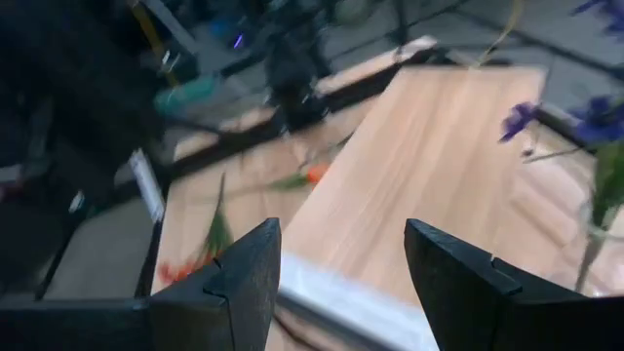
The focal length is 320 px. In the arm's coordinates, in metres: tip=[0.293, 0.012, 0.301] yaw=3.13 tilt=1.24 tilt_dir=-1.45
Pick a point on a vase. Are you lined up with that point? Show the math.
Vase: at (599, 244)
Going straight down, the gripper lands: below the image
Gap right in the image ≈ 0.167 m
Gap up in the image ≈ 0.091 m
Image right, in the arm's axes = (cos(yaw), sin(yaw)) = (cos(3.13), sin(3.13)) = (-1.000, 0.012)
Image up, in the arm's axes = (-sin(yaw), cos(yaw)) = (-0.012, -1.000)
Move = gap right × image right + gap up × image up = 0.167 × (-1.000, 0.012) + 0.091 × (-0.012, -1.000) = (-0.168, -0.089) m
Target = tip + move = (0.293, 0.012) + (-0.168, -0.089) = (0.125, -0.077) m
Distance to move = √((-0.168)² + (-0.089)²) = 0.190 m
Lined up (within 0.02 m)? 0.190 ≥ 0.02, so no
